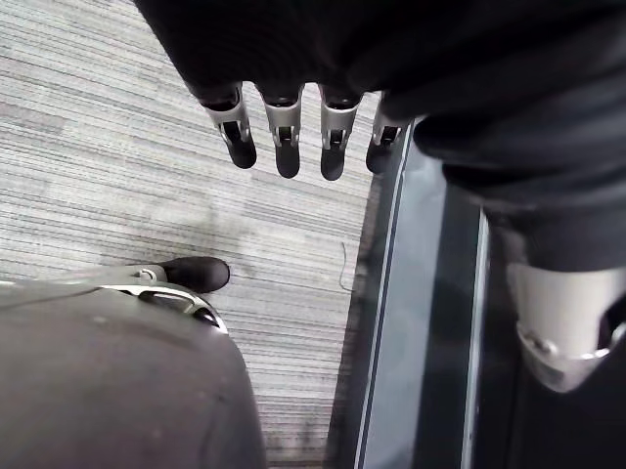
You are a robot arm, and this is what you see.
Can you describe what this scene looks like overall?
The camera looks down past a robotic hand with black and silver fingers toward a grey striped floor. A smooth grey rounded part fills the lower left, and a dark structure with long straight edges runs along the right side.
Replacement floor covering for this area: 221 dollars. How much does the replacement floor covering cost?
221 dollars
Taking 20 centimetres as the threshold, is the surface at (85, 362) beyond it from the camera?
no
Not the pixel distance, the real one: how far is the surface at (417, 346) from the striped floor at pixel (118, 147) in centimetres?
62.0 centimetres or so.
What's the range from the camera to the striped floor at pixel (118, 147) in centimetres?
About 50.5 centimetres.
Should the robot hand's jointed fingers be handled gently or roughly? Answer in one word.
Gently
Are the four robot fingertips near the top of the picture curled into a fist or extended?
They are extended, with their dark tips pointing down the picture.
